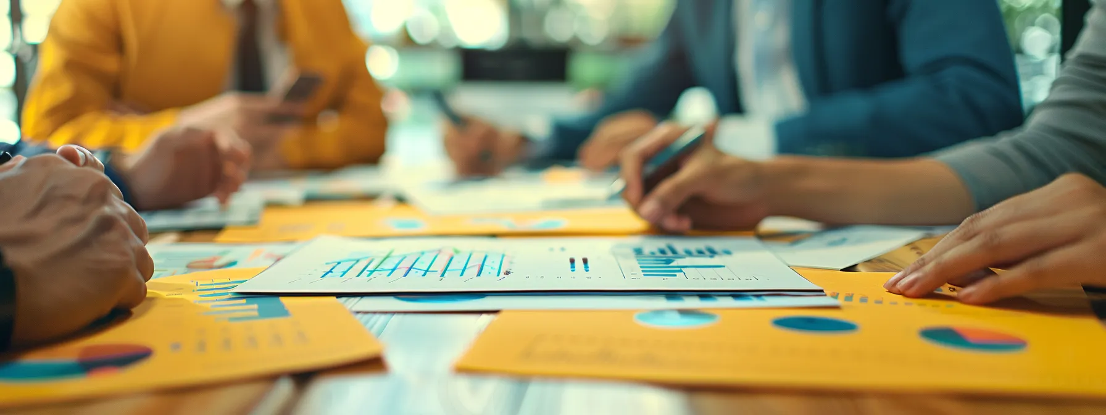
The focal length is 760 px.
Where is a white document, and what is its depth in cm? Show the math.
Pixel: (528, 268)
Endpoints: (236, 290), (815, 286)
Span in pixels = √((815 - 236)² + (290 - 286)²) = 579 px
Actual span ≈ 28.9 cm
Distance from the camera = focal length · actual span / span in pixels = 760 · 28.9 / 579 = 37.9 cm
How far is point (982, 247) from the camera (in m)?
0.33
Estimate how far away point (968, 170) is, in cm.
45.7
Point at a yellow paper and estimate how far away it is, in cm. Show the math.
Pixel: (421, 222)
Endpoints: (216, 238), (647, 225)
Span in pixels = √((647 - 216)² + (238 - 225)²) = 431 px
Actual span ≈ 29.7 cm
Distance from the camera = focal length · actual span / span in pixels = 760 · 29.7 / 431 = 52.4 cm
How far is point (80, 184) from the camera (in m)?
0.32
